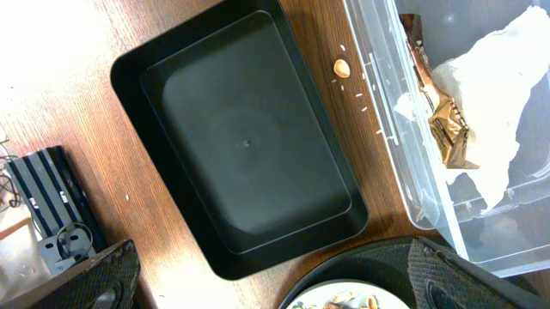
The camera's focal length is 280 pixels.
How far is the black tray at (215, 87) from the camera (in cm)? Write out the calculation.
Real span: about 27.5 cm
Opposite edges: (186, 22), (287, 259)
Apparent span = sqrt((287 - 186)^2 + (259 - 22)^2) = 258 px
Distance = focal length * real span / apparent span = 280 * 27.5 / 258 = 29.8 cm
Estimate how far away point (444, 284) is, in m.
0.076
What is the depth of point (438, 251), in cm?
8.0
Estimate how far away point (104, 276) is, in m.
0.077
